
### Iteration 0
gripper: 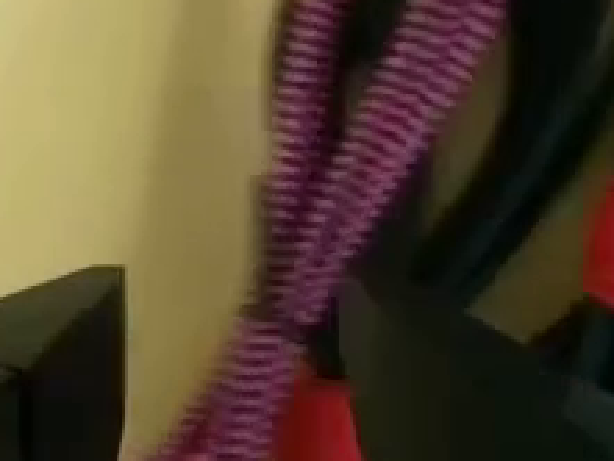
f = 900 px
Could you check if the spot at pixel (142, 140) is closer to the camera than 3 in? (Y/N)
N.

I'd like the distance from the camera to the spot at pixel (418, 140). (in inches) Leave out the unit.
5.3


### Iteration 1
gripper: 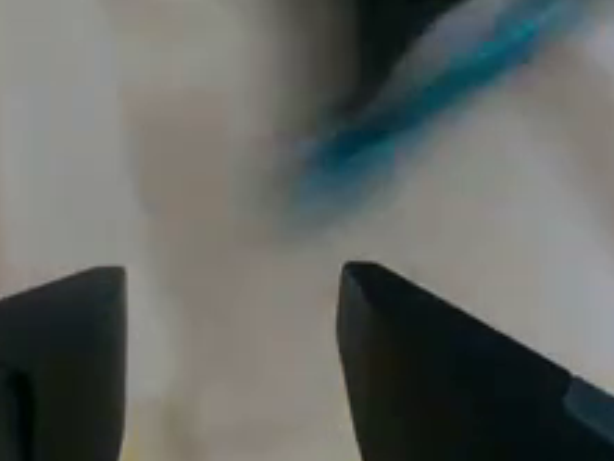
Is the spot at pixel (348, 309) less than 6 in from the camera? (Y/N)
Y.

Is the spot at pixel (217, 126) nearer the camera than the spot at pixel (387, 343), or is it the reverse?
spot at pixel (387, 343)

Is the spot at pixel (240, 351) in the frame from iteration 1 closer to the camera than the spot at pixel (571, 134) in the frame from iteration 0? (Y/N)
N.


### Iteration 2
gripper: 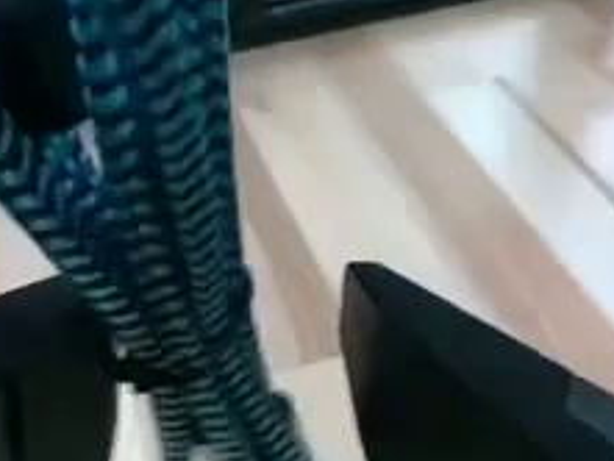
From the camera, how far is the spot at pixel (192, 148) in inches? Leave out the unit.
2.9

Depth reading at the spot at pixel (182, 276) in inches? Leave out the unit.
3.3

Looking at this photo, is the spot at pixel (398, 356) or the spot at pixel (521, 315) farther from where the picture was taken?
spot at pixel (521, 315)


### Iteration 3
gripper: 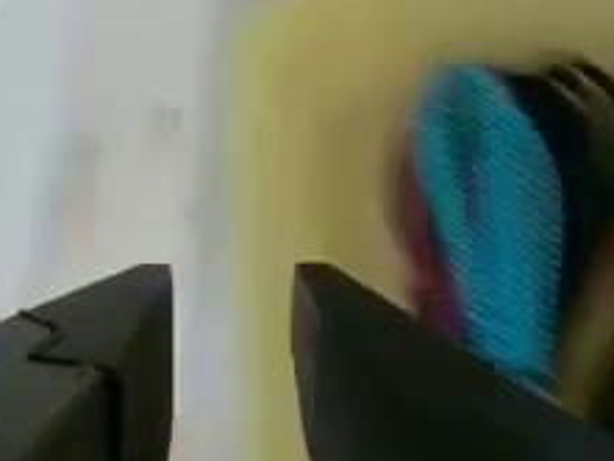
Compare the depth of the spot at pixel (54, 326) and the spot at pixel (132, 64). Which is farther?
spot at pixel (132, 64)

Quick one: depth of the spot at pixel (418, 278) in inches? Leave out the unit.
9.1

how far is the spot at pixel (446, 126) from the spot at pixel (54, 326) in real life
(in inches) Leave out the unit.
5.8


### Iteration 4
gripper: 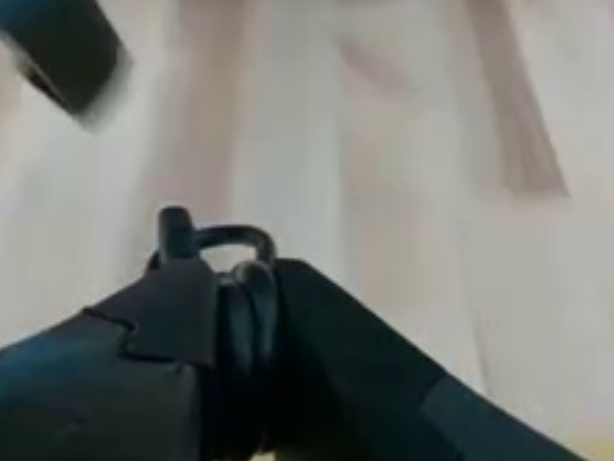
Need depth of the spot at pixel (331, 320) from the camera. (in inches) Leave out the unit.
3.5


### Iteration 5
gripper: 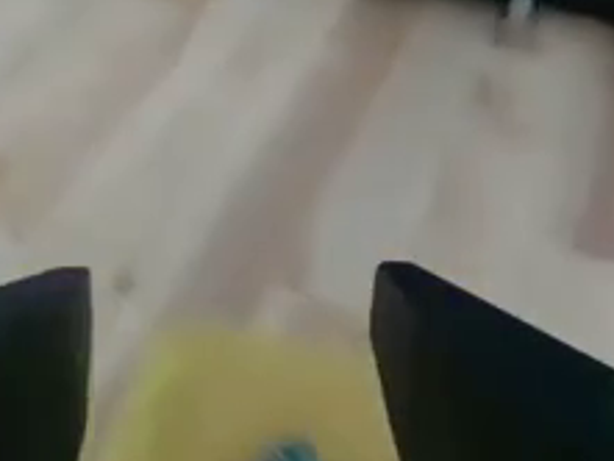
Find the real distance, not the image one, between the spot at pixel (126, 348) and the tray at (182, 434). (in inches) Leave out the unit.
2.8

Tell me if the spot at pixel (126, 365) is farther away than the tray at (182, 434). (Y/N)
Y.

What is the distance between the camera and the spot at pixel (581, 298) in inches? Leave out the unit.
16.0

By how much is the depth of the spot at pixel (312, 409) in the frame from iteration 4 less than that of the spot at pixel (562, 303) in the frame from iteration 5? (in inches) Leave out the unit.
12.8

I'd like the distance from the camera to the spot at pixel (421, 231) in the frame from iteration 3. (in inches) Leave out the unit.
8.9

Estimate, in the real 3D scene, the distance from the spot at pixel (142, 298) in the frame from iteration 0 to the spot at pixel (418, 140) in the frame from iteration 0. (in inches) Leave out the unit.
2.4

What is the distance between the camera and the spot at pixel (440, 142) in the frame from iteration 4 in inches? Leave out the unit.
15.6

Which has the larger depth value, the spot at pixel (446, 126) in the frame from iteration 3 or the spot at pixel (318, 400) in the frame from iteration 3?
spot at pixel (446, 126) in the frame from iteration 3

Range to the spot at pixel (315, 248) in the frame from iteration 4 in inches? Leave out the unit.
13.7

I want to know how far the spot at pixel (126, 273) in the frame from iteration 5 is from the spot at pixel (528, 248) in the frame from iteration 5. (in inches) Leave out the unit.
7.1

